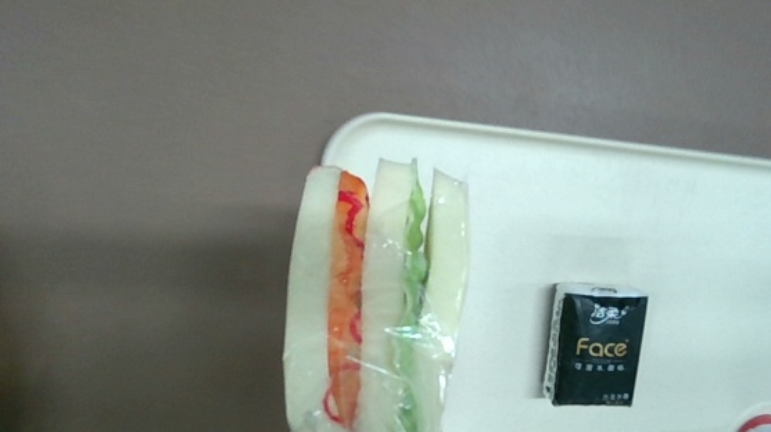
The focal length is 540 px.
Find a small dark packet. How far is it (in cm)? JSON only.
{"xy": [598, 320], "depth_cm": 33.4}
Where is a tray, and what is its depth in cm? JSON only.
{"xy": [755, 254], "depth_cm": 36.2}
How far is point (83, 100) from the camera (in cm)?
29.2
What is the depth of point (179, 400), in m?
0.332
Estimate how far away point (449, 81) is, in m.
0.315
